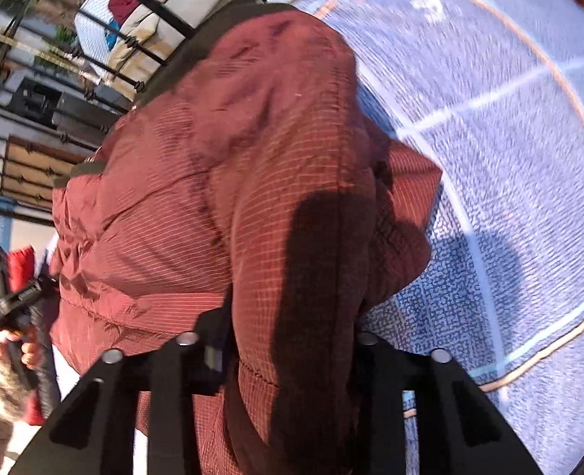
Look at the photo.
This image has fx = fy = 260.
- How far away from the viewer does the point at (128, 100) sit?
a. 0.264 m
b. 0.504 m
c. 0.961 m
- c
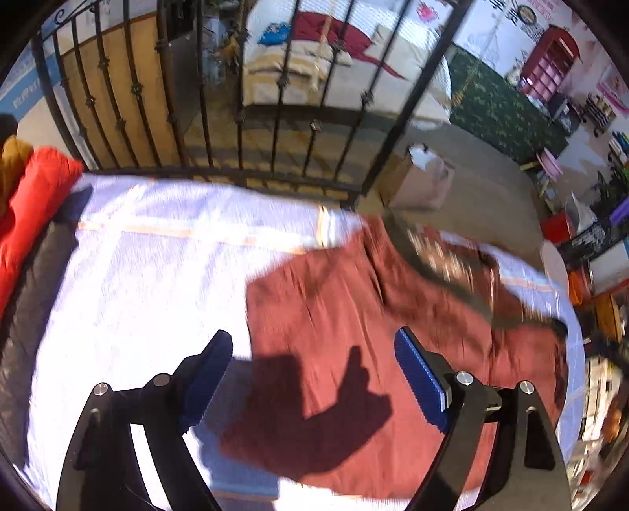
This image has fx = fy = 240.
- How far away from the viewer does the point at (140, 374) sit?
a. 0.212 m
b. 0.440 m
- a
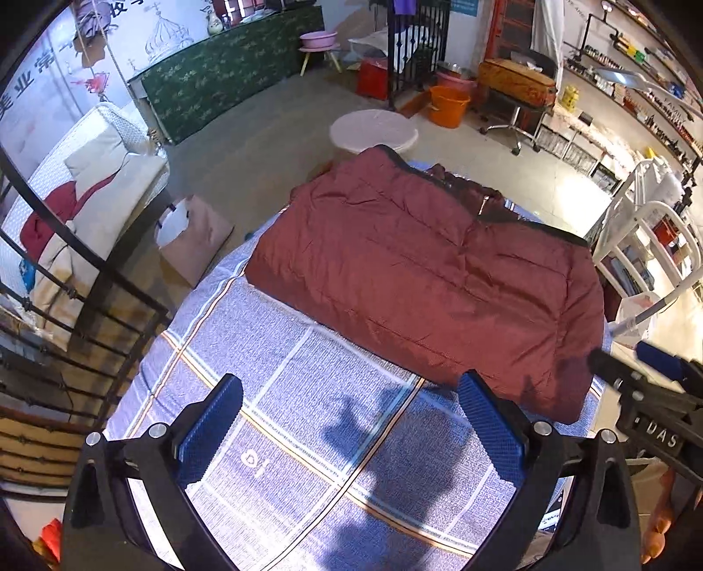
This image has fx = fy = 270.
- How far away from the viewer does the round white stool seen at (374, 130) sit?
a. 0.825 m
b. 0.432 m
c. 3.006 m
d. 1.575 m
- a
